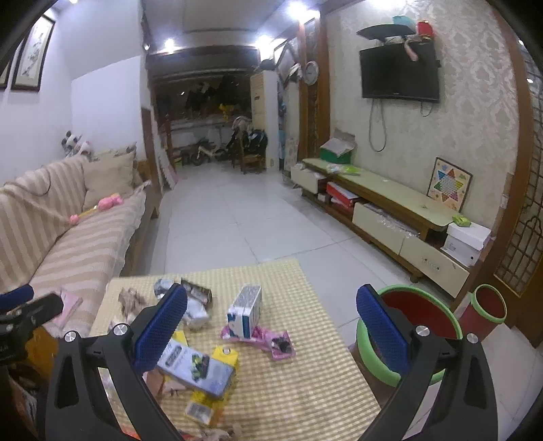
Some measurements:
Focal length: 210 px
How far away from the viewer does pixel (x=356, y=76) sit?
Roughly 1.44 m from the viewpoint.
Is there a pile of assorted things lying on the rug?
Yes, a jumble of assorted items is lying on the rug.
Judging by depth only, is the spot at (x=195, y=368) nearer to the viewer than the spot at (x=274, y=342)? True or false?
True.
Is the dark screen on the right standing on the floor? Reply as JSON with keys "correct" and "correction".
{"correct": false, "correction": "The dark screen is mounted high up on a white wall or column, not standing on the floor."}
Tell me the distance between the camera and the white-and-blue carton at (x=245, y=312).
I'd estimate 0.31 m.
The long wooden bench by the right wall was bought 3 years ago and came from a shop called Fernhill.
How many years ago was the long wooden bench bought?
The long wooden bench was bought 3 years ago.
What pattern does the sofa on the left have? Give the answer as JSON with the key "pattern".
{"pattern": "stripes"}
Distance from the green-rimmed red bin at (x=437, y=302) to the spot at (x=274, y=342)?
Straight line: 0.39 m.
